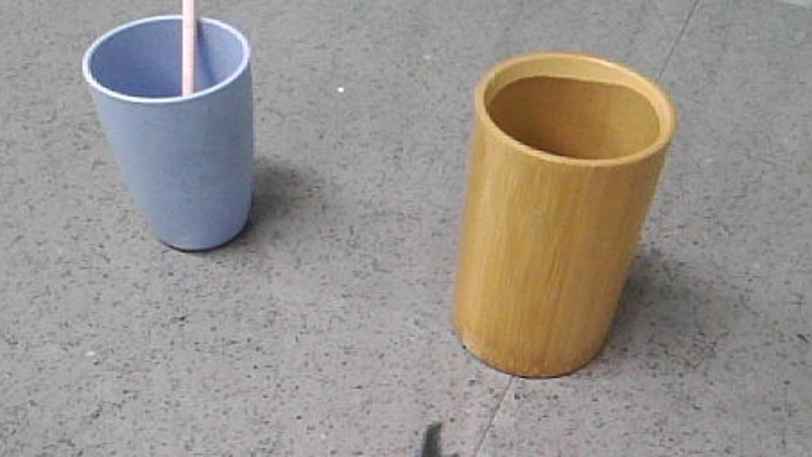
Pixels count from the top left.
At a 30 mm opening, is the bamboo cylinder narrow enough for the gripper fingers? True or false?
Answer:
false
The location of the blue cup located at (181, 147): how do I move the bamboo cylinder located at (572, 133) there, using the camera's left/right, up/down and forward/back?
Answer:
183 mm to the left, then 5 mm down, then 11 mm forward
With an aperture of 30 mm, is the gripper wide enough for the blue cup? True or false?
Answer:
false
